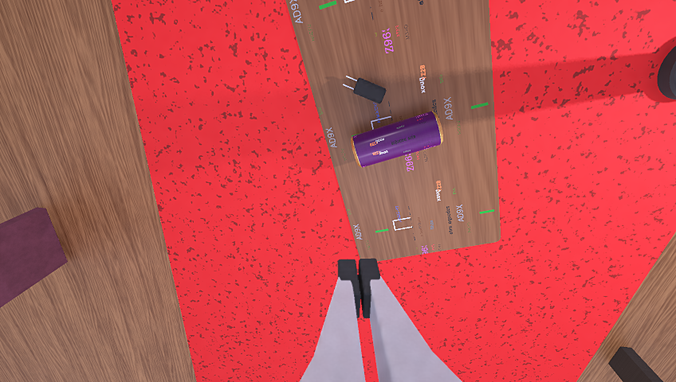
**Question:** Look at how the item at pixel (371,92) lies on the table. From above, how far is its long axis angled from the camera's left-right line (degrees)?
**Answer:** 21

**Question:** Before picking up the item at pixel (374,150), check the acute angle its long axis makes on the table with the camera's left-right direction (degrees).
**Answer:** 19

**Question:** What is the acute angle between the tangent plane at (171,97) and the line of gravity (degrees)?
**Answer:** 90

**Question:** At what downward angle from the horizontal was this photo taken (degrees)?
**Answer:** 65

